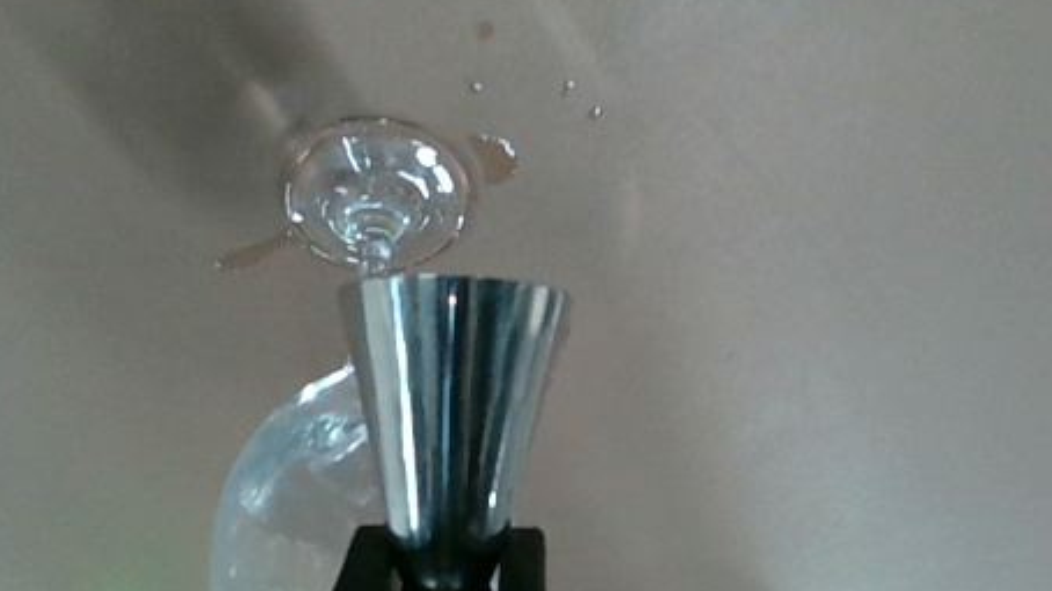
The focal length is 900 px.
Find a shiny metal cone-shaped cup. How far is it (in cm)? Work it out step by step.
Pixel: (453, 353)
Edges: (454, 276), (454, 587)
Size in pixels = 587 - 276 = 311 px
Real size ≈ 4.9 cm
Depth = focal length * real size / size in pixels = 900 * 4.9 / 311 = 14.2 cm
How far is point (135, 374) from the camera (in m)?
0.389
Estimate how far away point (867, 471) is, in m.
0.485
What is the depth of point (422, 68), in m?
0.298
